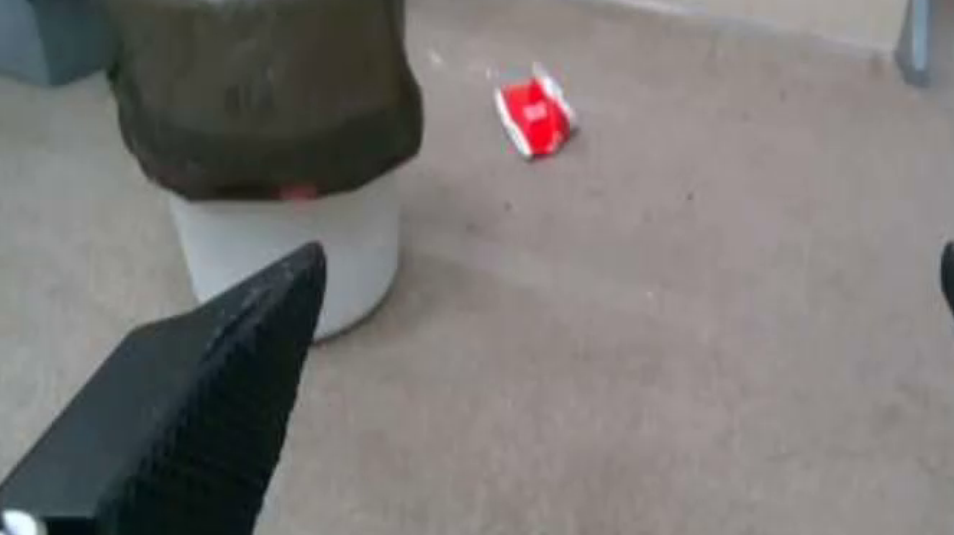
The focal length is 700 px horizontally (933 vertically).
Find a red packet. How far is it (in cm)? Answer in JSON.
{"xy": [534, 112], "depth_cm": 100.3}
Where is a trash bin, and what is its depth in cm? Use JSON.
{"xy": [261, 99], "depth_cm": 53.7}
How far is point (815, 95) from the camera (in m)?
1.191
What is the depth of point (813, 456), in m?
0.595
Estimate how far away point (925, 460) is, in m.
0.601
